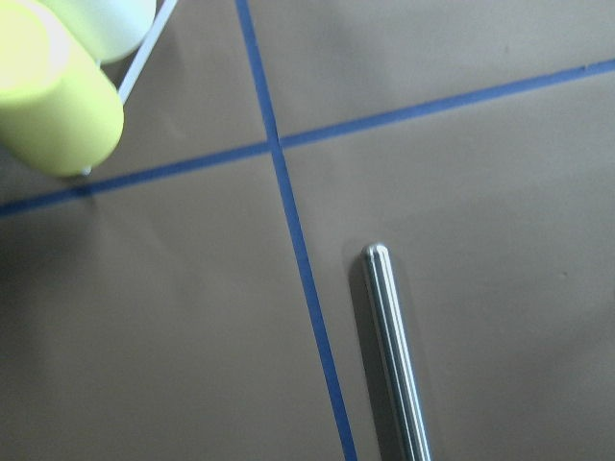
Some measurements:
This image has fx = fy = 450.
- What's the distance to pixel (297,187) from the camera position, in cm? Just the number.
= 36.6
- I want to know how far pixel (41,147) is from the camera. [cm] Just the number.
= 24.5
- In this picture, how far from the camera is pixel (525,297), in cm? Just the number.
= 36.8
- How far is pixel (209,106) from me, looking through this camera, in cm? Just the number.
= 36.5
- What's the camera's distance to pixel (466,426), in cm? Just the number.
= 36.4
